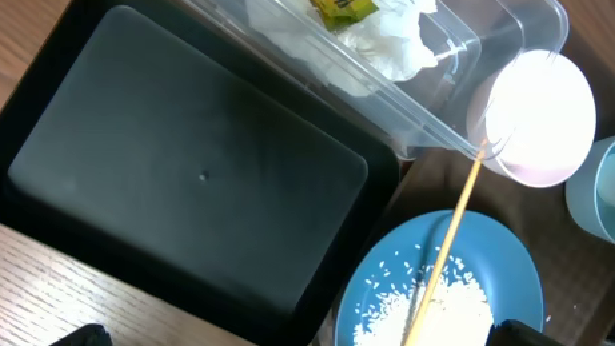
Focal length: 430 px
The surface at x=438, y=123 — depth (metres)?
0.296 m from the camera.

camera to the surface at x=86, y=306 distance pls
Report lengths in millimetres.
Approximately 328 mm.

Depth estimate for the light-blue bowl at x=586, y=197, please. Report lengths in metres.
0.426 m.

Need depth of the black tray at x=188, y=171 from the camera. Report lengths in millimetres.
That's 349 mm.

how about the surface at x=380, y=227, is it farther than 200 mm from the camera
yep

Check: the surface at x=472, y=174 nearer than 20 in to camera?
yep

